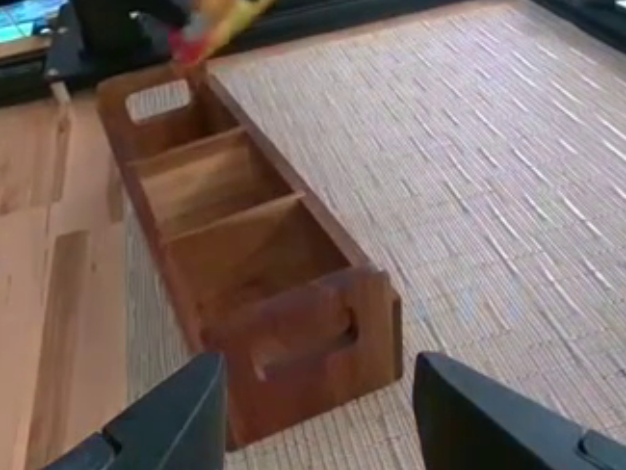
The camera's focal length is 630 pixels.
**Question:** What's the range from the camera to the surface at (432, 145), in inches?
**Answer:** 15.9 inches

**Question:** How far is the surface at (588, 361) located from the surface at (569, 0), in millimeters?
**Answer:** 365 millimeters

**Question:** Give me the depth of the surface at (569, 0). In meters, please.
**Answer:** 0.523 meters

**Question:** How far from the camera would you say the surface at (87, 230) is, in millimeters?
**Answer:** 375 millimeters

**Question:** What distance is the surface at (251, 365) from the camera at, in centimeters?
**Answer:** 22.3 centimeters

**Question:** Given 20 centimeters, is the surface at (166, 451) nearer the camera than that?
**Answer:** Yes

